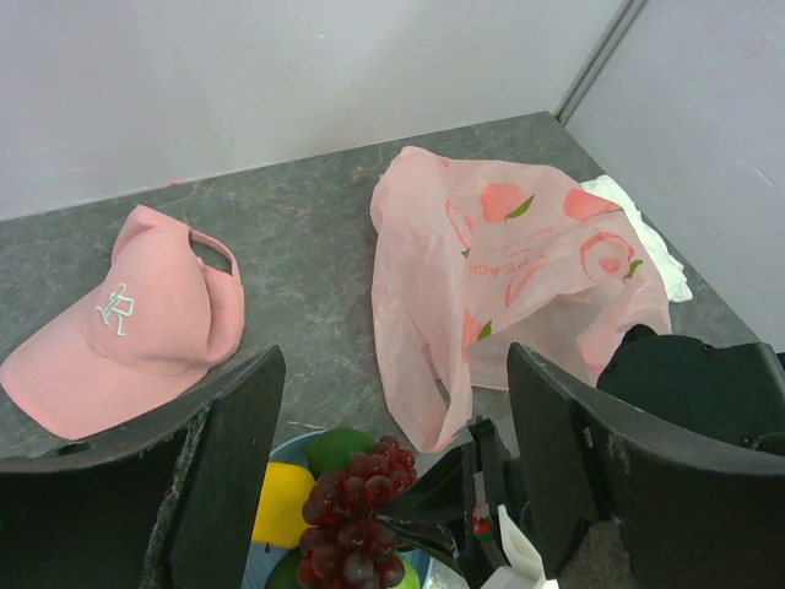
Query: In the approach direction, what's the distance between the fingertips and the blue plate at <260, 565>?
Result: 0.6 centimetres
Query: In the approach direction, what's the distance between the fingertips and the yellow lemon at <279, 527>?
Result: 2.8 centimetres
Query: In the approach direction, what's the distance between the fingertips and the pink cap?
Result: 18.4 centimetres
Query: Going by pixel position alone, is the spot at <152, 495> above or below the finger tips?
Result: Below
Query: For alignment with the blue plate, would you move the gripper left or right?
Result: Left
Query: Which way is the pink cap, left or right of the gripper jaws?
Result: Left
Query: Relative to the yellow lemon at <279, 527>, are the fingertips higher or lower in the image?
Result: Higher
